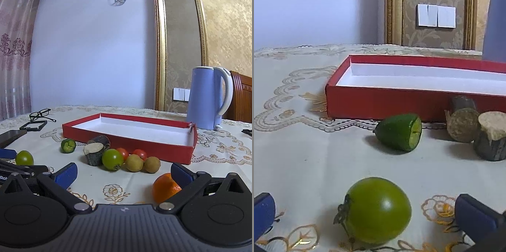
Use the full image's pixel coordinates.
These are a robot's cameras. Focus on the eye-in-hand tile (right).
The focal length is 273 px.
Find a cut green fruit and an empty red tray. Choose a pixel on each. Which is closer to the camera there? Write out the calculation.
Cut green fruit: pixel (400, 132), depth ≈ 21.0 cm
Empty red tray: pixel (398, 103), depth ≈ 26.5 cm
Comparison: 21.0 < 26.5
Answer: cut green fruit
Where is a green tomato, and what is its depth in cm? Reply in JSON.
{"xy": [377, 214], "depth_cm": 12.1}
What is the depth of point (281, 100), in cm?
32.8
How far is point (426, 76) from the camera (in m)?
0.43
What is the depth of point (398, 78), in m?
0.42
